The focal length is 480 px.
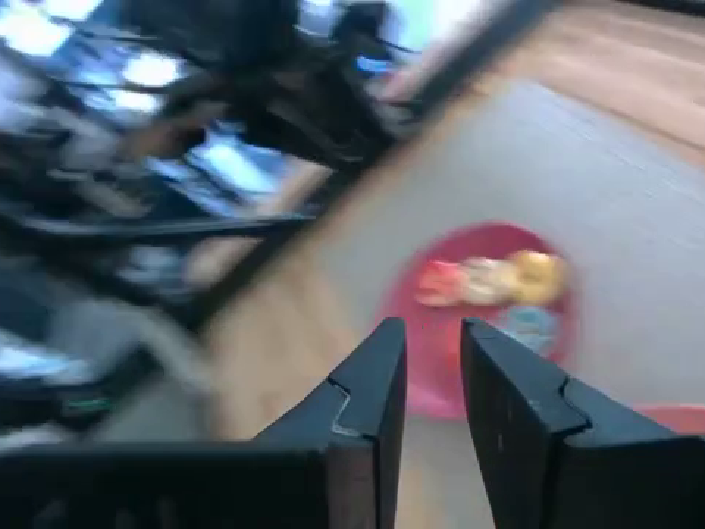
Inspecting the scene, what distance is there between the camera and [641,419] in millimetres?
60

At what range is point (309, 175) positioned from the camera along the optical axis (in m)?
0.714

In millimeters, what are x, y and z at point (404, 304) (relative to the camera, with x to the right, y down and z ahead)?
(55, 42, 497)

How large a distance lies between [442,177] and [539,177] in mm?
125

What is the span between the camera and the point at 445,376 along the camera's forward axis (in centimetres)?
42.6

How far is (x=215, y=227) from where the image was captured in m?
0.628

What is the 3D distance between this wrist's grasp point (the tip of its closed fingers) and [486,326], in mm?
13

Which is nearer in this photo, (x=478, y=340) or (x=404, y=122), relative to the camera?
(x=478, y=340)

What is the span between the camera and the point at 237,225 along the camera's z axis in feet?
2.112

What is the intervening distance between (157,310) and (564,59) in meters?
0.625

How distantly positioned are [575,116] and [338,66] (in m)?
0.308

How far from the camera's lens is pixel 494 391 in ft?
0.266

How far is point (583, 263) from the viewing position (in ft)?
1.328

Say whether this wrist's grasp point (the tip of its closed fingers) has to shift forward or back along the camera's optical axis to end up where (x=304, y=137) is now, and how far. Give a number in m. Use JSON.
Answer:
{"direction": "forward", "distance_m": 0.201}

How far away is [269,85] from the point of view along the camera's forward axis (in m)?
0.300

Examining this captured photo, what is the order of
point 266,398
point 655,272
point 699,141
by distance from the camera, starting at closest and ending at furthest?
point 655,272 → point 699,141 → point 266,398

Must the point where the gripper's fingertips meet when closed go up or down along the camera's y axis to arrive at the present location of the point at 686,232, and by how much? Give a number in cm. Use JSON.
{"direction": "up", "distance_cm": 4.4}

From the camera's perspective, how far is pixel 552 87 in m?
0.542

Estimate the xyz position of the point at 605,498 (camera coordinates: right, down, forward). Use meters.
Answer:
(0.027, 0.025, 0.048)

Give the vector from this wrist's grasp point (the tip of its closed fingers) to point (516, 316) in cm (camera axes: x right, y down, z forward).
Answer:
(12.2, 2.7, 29.8)

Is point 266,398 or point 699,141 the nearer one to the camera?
point 699,141

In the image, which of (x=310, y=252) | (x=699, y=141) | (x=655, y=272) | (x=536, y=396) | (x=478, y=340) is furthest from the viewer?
(x=310, y=252)

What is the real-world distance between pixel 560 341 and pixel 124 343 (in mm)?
617

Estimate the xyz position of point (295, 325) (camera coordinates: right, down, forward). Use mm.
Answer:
(-67, 74, 591)

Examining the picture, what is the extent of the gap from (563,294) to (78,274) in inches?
22.24

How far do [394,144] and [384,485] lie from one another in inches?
25.04

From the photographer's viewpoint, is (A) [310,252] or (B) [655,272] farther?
(A) [310,252]
